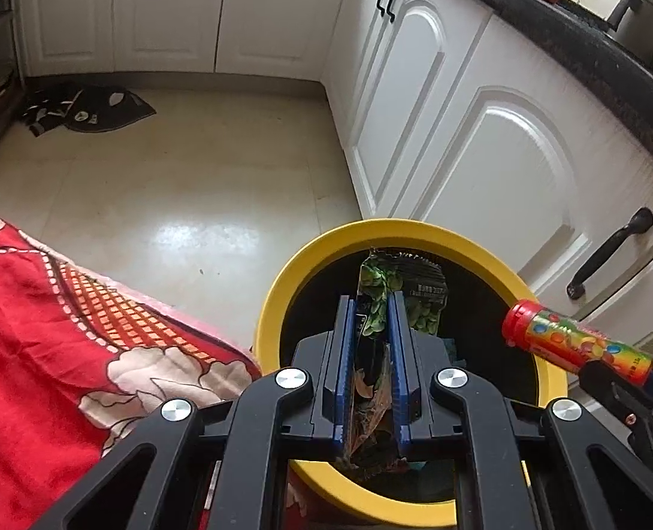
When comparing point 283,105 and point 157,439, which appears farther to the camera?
point 283,105

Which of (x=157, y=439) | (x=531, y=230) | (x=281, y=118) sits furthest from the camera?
(x=281, y=118)

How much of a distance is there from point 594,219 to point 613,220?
0.024 m

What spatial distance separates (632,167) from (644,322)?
142 mm

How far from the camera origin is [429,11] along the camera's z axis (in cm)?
55.3

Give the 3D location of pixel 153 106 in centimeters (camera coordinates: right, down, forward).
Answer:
(-66.0, -56.1, 116.9)

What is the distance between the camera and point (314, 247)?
1.002ft

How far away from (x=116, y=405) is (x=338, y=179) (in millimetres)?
1062

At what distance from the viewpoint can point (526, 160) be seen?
0.378m

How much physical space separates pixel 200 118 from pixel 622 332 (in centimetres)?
131.1

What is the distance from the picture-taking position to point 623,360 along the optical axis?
13.3cm

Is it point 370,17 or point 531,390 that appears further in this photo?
point 370,17

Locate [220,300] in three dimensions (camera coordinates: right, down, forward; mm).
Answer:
(-246, 86, 835)

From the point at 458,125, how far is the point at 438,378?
517 millimetres

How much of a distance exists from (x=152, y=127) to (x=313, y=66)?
0.637 meters

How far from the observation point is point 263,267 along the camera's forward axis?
0.911 m

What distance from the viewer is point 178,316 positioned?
198 millimetres

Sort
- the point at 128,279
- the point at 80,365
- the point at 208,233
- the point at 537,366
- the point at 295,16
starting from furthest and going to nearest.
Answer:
the point at 295,16
the point at 208,233
the point at 128,279
the point at 537,366
the point at 80,365

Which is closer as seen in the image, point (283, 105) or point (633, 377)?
point (633, 377)

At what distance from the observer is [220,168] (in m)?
1.070

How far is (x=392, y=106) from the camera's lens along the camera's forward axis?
29.17 inches

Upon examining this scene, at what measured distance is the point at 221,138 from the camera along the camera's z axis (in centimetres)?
115.3

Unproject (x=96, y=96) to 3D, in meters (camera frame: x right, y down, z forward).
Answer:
(-0.895, -0.593, 1.091)
